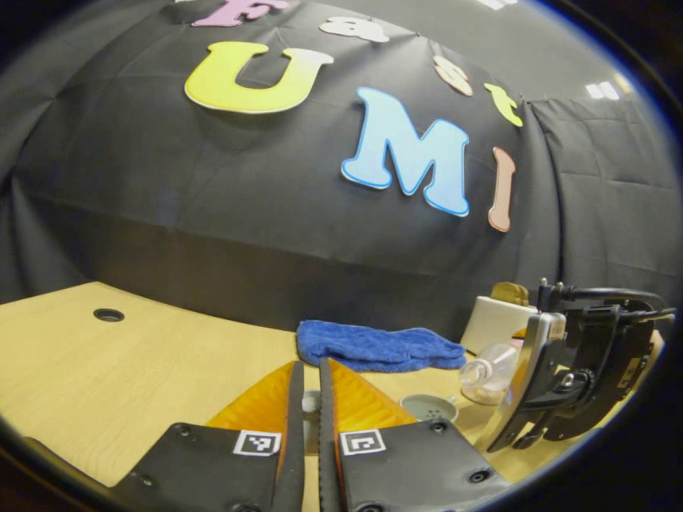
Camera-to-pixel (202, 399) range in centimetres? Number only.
19.8

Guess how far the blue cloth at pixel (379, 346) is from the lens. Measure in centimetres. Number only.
45.0

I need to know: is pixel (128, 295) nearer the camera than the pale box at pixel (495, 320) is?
Yes

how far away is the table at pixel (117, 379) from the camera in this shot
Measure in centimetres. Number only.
15.7

